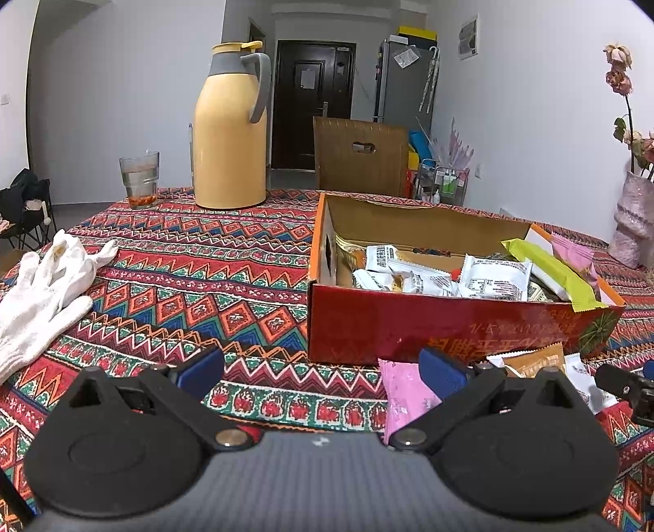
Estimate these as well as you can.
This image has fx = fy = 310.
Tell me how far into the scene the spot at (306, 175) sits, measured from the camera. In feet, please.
approximately 13.6 feet

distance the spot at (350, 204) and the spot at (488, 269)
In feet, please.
approximately 0.6 feet

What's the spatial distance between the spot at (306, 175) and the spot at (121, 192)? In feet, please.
approximately 8.1 feet

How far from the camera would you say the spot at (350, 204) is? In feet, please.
approximately 1.3 feet

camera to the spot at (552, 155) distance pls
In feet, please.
approximately 3.2 feet

